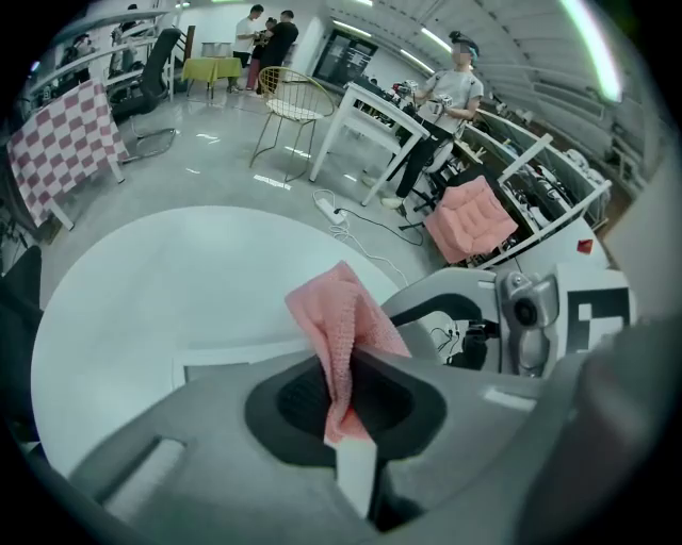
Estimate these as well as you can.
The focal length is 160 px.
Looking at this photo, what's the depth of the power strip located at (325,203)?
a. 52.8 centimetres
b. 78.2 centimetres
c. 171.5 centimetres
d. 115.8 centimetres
d
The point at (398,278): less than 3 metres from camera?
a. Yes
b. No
a
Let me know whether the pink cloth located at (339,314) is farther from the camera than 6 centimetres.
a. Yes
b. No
a
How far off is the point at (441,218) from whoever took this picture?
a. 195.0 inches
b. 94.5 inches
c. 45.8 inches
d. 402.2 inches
c
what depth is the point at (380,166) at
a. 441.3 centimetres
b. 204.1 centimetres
b
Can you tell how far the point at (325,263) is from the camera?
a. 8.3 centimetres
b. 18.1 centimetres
b
